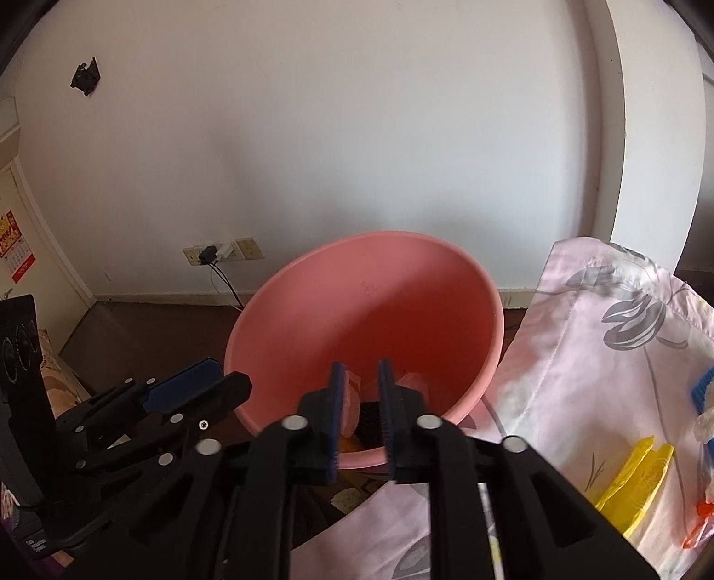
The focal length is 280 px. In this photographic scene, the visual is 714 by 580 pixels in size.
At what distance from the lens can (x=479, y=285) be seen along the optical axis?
0.201m

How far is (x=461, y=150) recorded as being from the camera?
1.725ft

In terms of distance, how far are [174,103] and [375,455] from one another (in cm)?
95.1

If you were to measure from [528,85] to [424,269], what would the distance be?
48.1cm

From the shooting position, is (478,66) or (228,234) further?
(228,234)

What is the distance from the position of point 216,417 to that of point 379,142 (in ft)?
1.992

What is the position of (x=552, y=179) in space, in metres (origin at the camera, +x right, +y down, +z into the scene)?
(0.436, -0.250, 0.490)

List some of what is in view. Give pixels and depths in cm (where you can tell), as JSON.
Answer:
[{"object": "pale flowered cloth", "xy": [588, 360], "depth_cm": 15.4}, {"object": "blue-and-clear packet", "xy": [712, 410]}, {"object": "orange scrap", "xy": [704, 514]}, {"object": "yellow wrapper", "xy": [635, 480]}, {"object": "wall calendar", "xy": [11, 252]}]

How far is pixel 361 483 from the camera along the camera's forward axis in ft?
1.024

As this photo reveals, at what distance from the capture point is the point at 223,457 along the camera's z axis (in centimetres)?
6.1

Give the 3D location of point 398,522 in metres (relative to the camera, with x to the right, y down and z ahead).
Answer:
(0.023, 0.131, 0.119)

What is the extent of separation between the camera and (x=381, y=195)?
2.183 feet

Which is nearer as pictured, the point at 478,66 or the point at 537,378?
the point at 537,378

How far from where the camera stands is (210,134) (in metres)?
0.637

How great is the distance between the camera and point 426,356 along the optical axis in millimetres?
329

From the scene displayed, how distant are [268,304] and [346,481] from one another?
267mm

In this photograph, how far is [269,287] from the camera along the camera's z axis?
0.275m

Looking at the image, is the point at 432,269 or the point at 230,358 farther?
the point at 432,269
